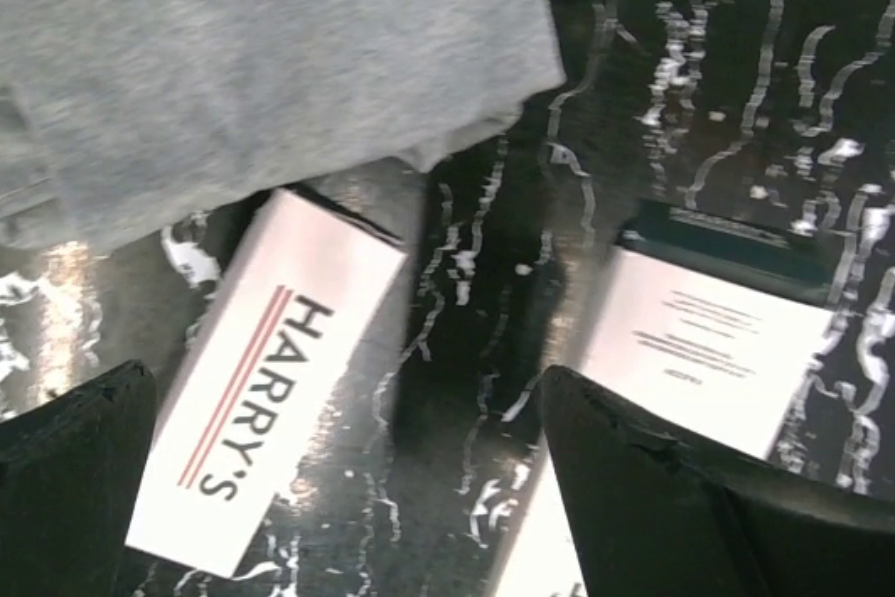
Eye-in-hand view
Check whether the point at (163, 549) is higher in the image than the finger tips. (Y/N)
N
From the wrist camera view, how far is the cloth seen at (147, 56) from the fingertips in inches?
6.6
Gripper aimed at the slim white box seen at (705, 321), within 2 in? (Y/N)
N
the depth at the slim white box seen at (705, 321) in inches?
7.1
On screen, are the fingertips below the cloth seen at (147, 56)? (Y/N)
Y
